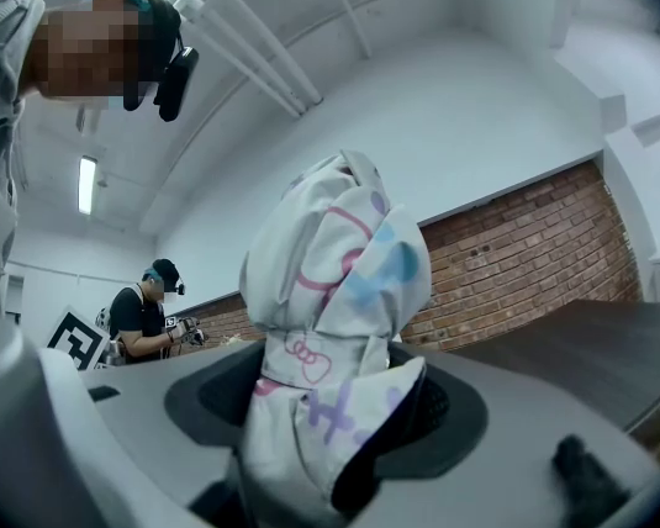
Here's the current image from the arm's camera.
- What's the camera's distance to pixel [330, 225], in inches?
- Approx. 3.5 inches.
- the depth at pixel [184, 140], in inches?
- Approx. 64.8 inches.
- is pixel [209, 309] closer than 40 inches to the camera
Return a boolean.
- False
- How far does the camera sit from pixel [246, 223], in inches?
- Approx. 60.7 inches.
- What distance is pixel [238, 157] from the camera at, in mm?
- Approx. 1802 millimetres.
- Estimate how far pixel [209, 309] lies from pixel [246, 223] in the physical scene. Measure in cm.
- Approx. 117.5 centimetres.
